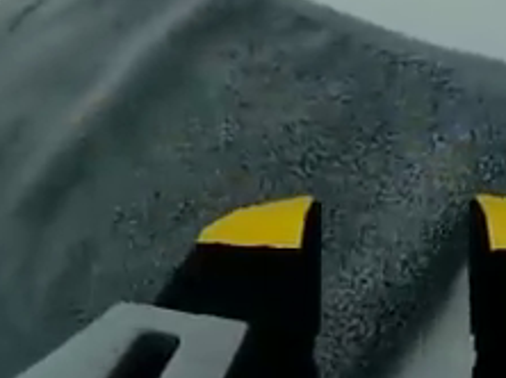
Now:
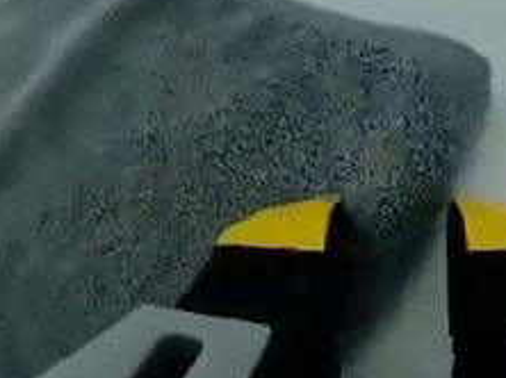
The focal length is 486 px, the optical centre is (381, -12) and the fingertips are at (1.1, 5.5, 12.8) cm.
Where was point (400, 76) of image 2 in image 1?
[465, 95]
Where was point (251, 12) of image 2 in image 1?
[324, 31]
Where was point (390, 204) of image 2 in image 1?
[458, 207]
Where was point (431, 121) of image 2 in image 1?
[495, 136]
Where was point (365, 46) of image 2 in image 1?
[434, 67]
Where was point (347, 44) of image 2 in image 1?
[417, 65]
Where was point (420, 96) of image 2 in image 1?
[484, 114]
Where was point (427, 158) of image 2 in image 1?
[491, 168]
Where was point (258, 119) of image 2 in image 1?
[333, 131]
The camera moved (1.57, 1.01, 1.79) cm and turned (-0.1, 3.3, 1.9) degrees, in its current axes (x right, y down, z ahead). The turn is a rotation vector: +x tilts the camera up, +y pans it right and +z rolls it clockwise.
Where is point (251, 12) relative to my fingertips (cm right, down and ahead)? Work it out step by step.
Same point in image 1: (324, 31)
Lens distortion: small
Corrected for the turn = (324, 31) rotated by (0.1, -3.3, -1.9) degrees = (297, 33)
Disparity in x = 297 - 251 = 46 px
Pixels from centre = 297 - 381 = -84 px
Depth = (focal length * move right - pixels from centre * move ahead) / disparity = (486 * 1.57 - (-84) * 1.79) / 46 = (763.02 - (-150.36)) / 46 = 913.38 / 46 = 19.9 cm
Right of the camera = (x - centre x) * depth / focal length = (251 - 381) * 19.9 / 486 = -5.3 cm
Down from the camera = (y - centre y) * depth / focal length = (12 - (-12)) * 19.9 / 486 = 1.0 cm
From the fingertips = (right, down, depth) - fingertips = (-5.3, 1.0, 19.9) - (1.1, 5.5, 12.8) = (-6.4, -4.5, 7.1) cm
Is that point where the fingertips would close? no
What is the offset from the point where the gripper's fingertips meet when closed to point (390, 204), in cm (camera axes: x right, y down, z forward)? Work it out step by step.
Same point in image 1: (458, 207)
Lens distortion: too large to triangulate
Estimated depth: about 12.4 cm
Right of the camera: about 0.2 cm
Down from the camera: about 6.0 cm
From the fingertips = (right, down, depth) - fingertips = (0.2, 6.0, 12.4) - (1.1, 5.5, 12.8) = (-0.9, 0.5, -0.4) cm
Is that point where the fingertips would close? yes
